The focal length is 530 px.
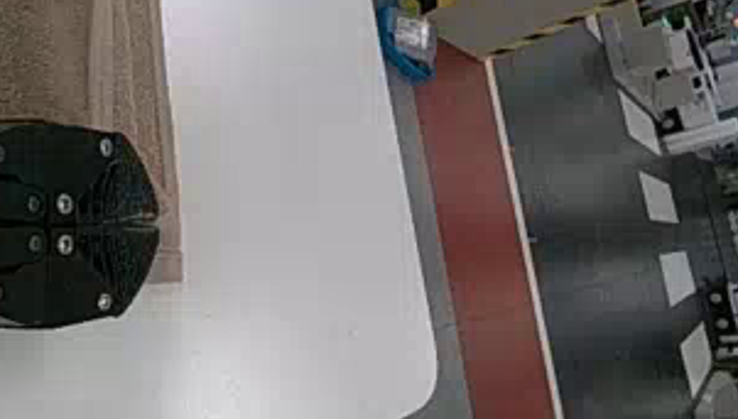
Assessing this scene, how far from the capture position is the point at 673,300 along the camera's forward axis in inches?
230.64

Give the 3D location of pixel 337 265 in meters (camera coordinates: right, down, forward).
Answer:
(-0.023, 0.040, 0.381)

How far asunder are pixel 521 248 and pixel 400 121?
1.129m

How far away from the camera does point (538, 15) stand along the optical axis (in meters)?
2.511

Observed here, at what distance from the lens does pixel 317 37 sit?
421mm

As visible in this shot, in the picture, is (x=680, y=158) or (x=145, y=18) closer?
(x=145, y=18)

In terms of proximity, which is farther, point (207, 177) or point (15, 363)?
point (207, 177)

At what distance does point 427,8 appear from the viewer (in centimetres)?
228.1

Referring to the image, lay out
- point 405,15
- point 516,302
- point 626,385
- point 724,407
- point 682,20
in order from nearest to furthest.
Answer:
point 405,15
point 516,302
point 626,385
point 724,407
point 682,20

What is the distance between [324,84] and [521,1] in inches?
86.77

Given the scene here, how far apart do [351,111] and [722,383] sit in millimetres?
7860

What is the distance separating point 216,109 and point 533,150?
3.255m

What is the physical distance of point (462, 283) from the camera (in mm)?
2254

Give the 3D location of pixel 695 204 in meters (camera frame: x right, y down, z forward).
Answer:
(5.323, -0.077, 9.011)

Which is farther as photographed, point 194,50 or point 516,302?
point 516,302

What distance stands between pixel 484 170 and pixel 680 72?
6164 mm

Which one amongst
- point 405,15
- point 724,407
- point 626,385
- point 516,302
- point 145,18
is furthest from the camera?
point 724,407

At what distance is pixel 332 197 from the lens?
1.288 feet

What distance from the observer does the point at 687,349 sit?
19.358 feet

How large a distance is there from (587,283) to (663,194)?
391.7cm

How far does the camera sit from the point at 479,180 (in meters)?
2.622

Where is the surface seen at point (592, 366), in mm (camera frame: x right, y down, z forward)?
(1366, 967, 3329)

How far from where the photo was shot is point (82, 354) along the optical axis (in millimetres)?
233
